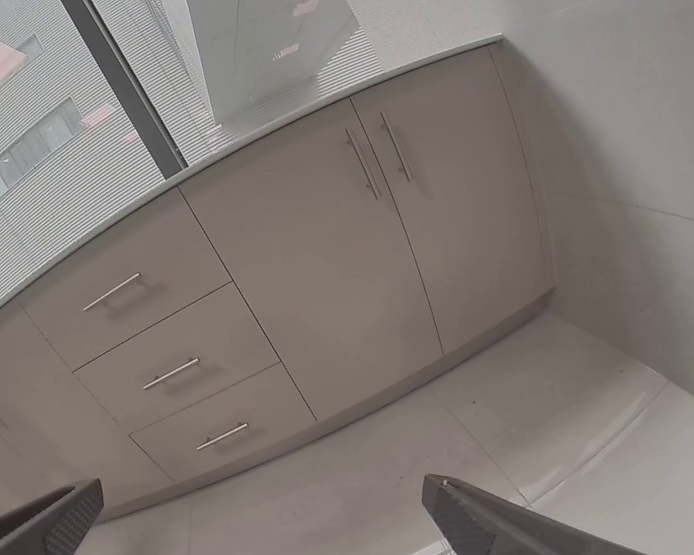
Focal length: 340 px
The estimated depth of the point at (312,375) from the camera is 0.779 metres.
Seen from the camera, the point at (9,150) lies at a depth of 0.755 metres.
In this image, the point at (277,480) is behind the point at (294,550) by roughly 0.206 metres.
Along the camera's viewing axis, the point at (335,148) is 0.647 metres out.
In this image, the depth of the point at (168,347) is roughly 0.643 metres.
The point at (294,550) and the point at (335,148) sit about 0.876 metres from each other.
